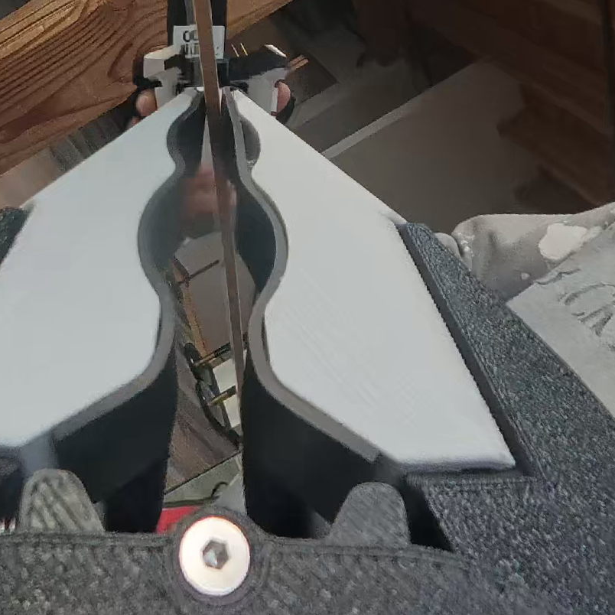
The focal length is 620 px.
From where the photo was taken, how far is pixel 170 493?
2.448 meters

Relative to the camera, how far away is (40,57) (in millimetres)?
833

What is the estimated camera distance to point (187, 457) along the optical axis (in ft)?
10.864

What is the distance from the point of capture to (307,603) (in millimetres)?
57

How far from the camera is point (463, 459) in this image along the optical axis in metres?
0.073

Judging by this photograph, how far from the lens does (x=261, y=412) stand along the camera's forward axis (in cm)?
7.6
